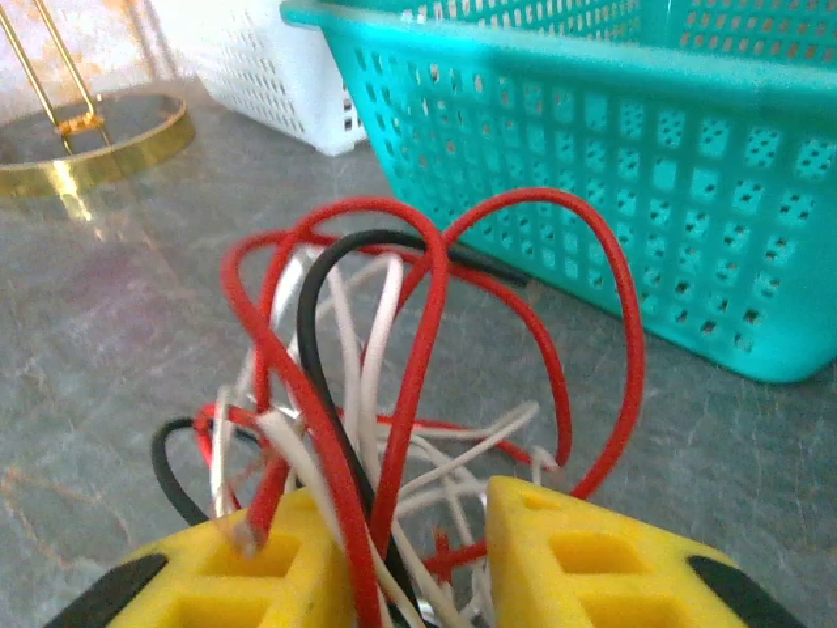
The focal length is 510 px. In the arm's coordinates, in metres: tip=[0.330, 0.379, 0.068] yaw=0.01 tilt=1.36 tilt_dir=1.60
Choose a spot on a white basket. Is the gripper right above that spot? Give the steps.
White basket: pixel (266, 68)
Spot straight below the gripper: (442, 615)
Offset right in the picture: about -0.093 m
Offset up in the picture: about 0.280 m
Picture right, in the arm's axes = (cos(yaw), sin(yaw)) = (cos(0.01), sin(0.01)) = (1.000, 0.010)
Picture up, in the arm's axes = (-sin(yaw), cos(yaw)) = (-0.010, 1.000)
Move = offset right * picture right + offset up * picture up = -0.093 * (1.000, 0.010) + 0.280 * (-0.010, 1.000) = (-0.096, 0.279) m
Goal = tip + move = (0.330, 0.379) + (-0.096, 0.279) = (0.234, 0.658) m
Distance to move = sqrt((-0.096)^2 + 0.279^2) = 0.295 m
Lined up (within 0.02 m)? 0.295 >= 0.02, so no
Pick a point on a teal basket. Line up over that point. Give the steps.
Teal basket: pixel (696, 134)
Spot straight below the gripper: (442, 615)
Offset right in the picture: about 0.067 m
Offset up in the picture: about 0.066 m
Picture right, in the arm's axes = (cos(yaw), sin(yaw)) = (cos(0.01), sin(0.01)) = (1.000, 0.010)
Picture up, in the arm's axes = (-sin(yaw), cos(yaw)) = (-0.010, 1.000)
Move = offset right * picture right + offset up * picture up = 0.067 * (1.000, 0.010) + 0.066 * (-0.010, 1.000) = (0.066, 0.067) m
Goal = tip + move = (0.330, 0.379) + (0.066, 0.067) = (0.396, 0.446) m
Distance to move = sqrt(0.066^2 + 0.067^2) = 0.094 m
Lined up to begin with (within 0.02 m)? 0.094 >= 0.02, so no
